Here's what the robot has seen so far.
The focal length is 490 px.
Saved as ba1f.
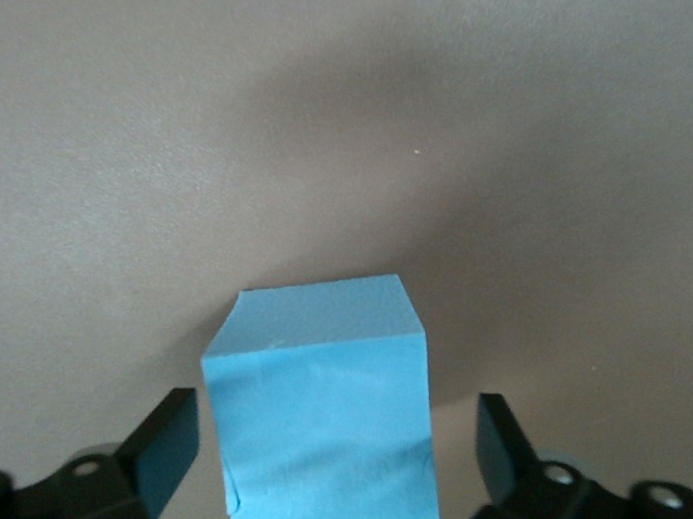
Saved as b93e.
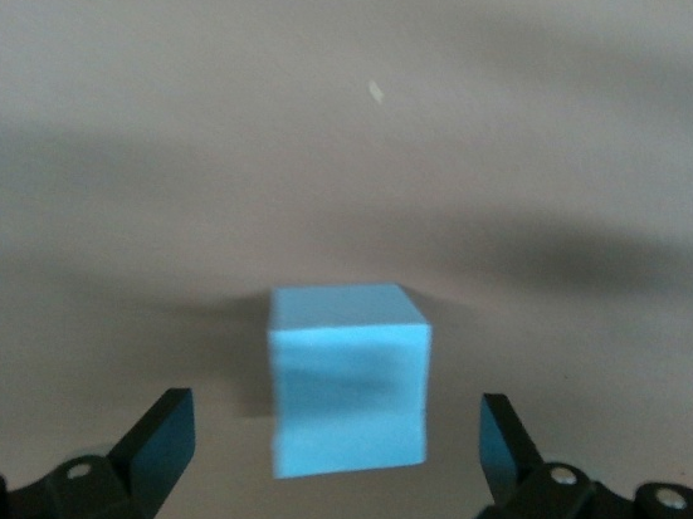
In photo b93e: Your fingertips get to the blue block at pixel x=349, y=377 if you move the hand zero centimetres to the right, one centimetre up and two centimetres forward.
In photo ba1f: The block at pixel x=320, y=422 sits four centimetres from the gripper's fingertips.
